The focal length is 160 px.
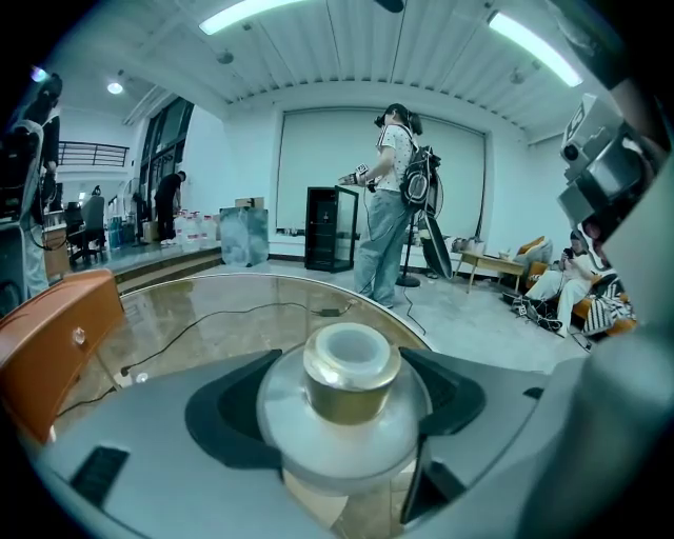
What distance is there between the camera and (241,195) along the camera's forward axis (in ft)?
7.647

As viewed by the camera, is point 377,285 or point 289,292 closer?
point 289,292

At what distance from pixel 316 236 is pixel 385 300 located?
1352mm

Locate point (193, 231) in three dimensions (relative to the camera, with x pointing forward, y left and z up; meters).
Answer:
(1.888, 2.206, 0.583)

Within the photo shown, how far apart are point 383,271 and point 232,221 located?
2020 millimetres

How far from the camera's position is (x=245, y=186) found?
2285mm

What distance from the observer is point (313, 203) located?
2.062 meters

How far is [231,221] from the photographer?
1.874m

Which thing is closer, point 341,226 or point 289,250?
point 341,226

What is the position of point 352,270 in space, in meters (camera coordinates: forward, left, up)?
(2.259, -0.197, -0.011)

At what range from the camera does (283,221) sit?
2.534 meters

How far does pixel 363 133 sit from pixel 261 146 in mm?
1663

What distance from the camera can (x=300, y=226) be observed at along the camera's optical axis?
2.529 meters

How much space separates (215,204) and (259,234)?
1.374 metres

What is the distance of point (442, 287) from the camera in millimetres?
1751

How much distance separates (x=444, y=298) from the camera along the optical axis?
1466 mm

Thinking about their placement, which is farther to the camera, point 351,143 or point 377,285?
point 351,143
